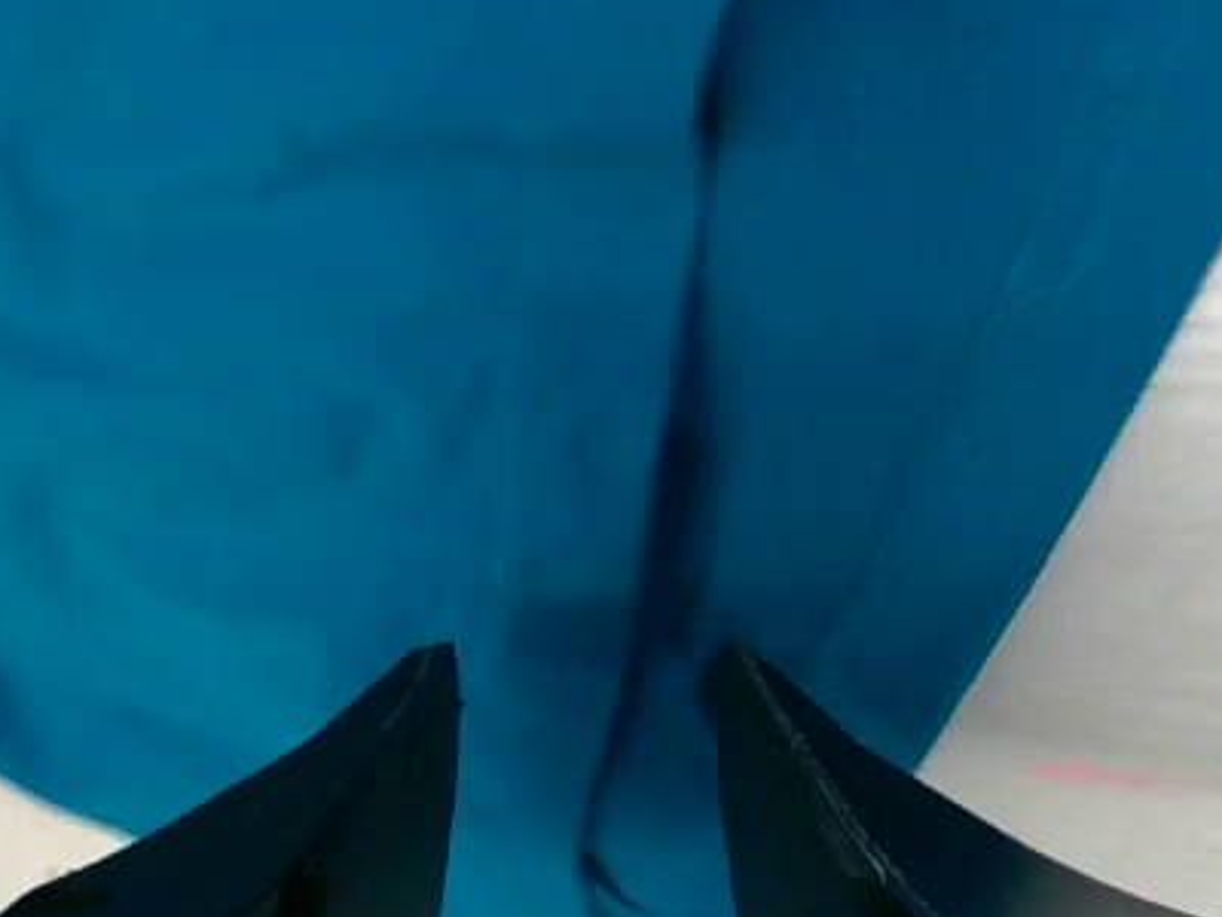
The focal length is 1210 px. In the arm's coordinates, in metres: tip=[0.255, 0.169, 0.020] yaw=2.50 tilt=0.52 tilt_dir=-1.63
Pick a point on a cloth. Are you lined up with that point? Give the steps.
Cloth: pixel (215, 243)
Going straight down, the gripper lands at: (596, 654)
Offset right in the picture ≈ -0.049 m
Offset up in the picture ≈ 0.050 m
Picture right, in the arm's axes = (cos(yaw), sin(yaw)) = (cos(2.50), sin(2.50)) = (-0.801, 0.598)
Picture up, in the arm's axes = (-sin(yaw), cos(yaw)) = (-0.598, -0.801)
Move = offset right × picture right + offset up × picture up = -0.049 × (-0.801, 0.598) + 0.050 × (-0.598, -0.801) = (0.009, -0.069) m
Target = tip + move = (0.255, 0.169) + (0.009, -0.069) = (0.264, 0.100) m
Distance to move = √(0.009² + (-0.069)²) = 0.070 m
Lined up (within 0.02 m)? 0.070 ≥ 0.02, so no
